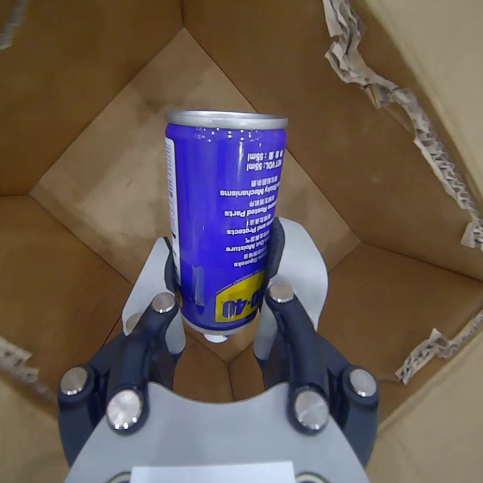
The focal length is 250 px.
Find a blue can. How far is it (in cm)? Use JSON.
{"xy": [224, 159], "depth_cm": 7.6}
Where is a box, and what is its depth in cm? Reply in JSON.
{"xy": [419, 183], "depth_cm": 14.0}
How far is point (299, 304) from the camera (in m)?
0.083
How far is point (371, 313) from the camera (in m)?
0.216
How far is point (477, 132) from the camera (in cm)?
10.3
